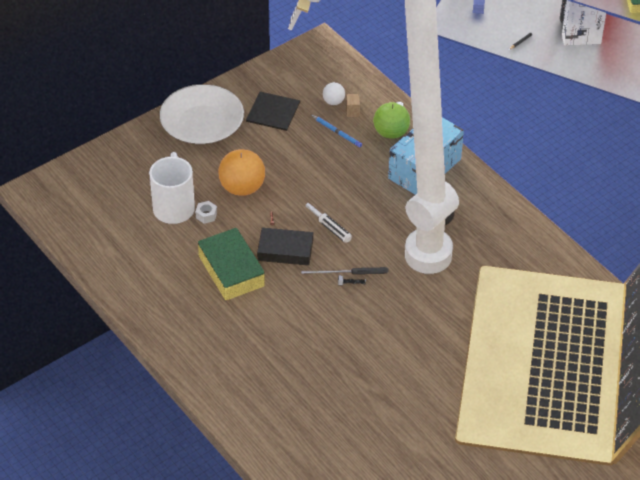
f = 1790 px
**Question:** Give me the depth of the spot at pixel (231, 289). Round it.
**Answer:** 2.9 m

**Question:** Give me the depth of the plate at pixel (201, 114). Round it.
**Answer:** 3.2 m

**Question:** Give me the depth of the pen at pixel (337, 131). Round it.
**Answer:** 3.1 m

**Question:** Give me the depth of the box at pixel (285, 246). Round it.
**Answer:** 2.9 m

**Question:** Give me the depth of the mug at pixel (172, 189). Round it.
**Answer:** 2.9 m

